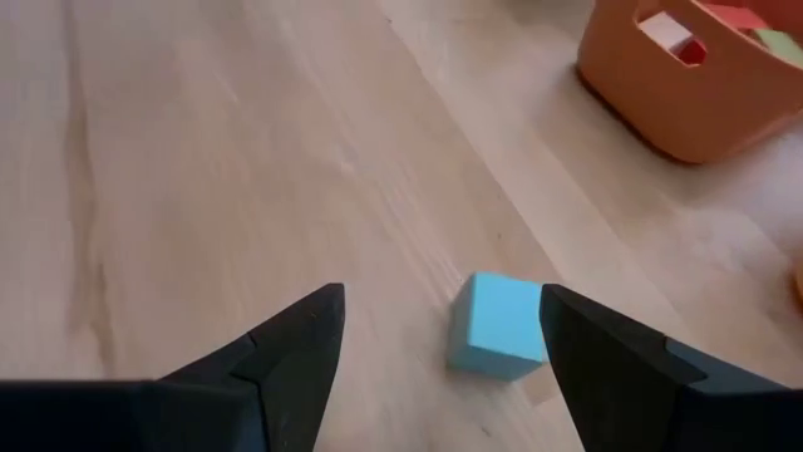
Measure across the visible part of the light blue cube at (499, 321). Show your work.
Actual span ≈ 4.2 cm
Edges: (494, 379), (504, 275)
Span in pixels = √((504 - 494)² + (379 - 275)²) = 104 px
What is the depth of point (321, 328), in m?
0.086
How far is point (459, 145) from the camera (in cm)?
23.3
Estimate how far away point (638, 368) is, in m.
0.067
